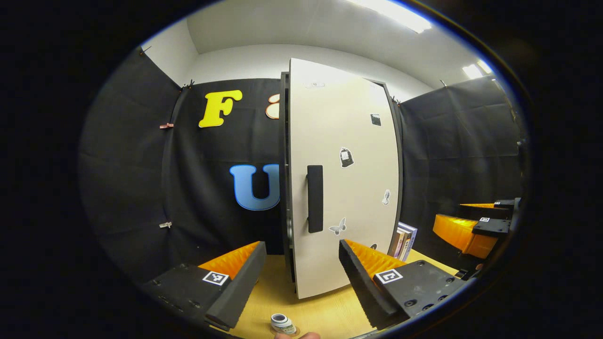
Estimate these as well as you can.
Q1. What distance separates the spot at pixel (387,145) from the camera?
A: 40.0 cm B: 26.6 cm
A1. A

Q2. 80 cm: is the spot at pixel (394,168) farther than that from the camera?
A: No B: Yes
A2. A

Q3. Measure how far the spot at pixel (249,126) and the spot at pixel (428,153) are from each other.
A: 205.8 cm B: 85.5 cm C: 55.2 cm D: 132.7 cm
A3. D

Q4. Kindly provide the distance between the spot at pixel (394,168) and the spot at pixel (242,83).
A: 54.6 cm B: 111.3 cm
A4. B

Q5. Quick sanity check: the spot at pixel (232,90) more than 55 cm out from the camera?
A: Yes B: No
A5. A

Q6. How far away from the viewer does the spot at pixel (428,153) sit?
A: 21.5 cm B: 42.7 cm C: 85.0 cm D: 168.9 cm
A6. C

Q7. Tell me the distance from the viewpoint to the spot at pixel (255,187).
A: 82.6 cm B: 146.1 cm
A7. A

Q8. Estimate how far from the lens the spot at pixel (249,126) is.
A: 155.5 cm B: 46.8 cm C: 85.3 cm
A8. C

